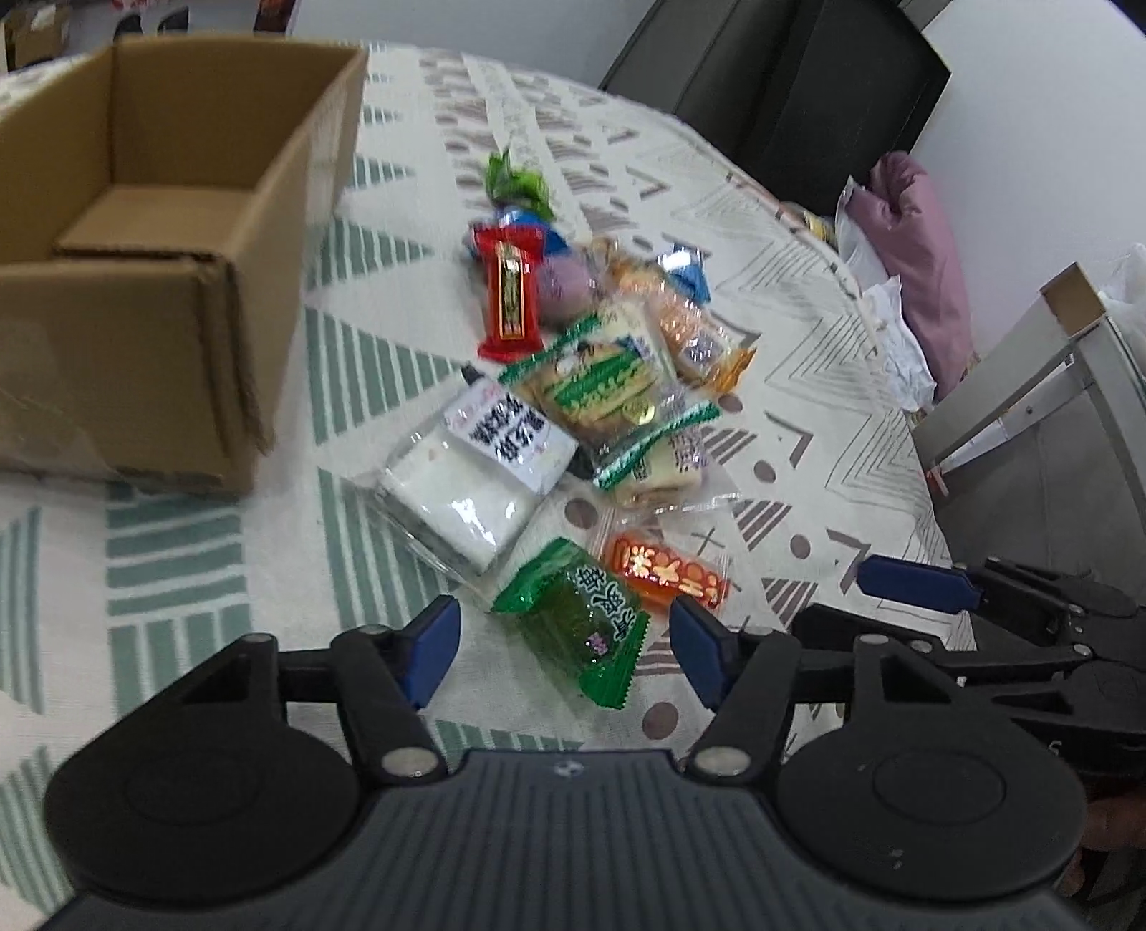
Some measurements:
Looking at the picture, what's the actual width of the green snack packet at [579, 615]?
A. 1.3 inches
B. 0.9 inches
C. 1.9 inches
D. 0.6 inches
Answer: C.
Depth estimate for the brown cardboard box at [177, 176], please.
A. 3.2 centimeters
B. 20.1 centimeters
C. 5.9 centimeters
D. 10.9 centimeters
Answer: B.
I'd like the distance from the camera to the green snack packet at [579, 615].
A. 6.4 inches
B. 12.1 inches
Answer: A.
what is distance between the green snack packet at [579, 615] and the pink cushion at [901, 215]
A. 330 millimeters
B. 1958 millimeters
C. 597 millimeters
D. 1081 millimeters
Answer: C.
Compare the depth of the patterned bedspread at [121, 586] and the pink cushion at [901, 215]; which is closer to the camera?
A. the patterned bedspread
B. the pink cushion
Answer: A.
